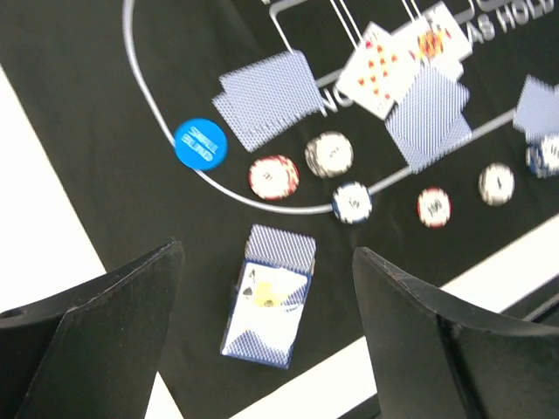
Which one's further back, the spot at pixel (x=166, y=201) or the spot at pixel (x=502, y=198)? Reply in plain English.
The spot at pixel (x=502, y=198) lies farther out.

Say how far the spot at pixel (x=74, y=228) is from the spot at pixel (x=166, y=201). [millimeters] Reply in plain English.
approx 86 mm

I'd like the distance from the camera to the spot at pixel (x=298, y=193). [millimeters] Reply in plain English.
351 mm from the camera.

Is the spot at pixel (x=198, y=394) further away from the camera than the spot at pixel (x=467, y=253)? Yes or no?
No

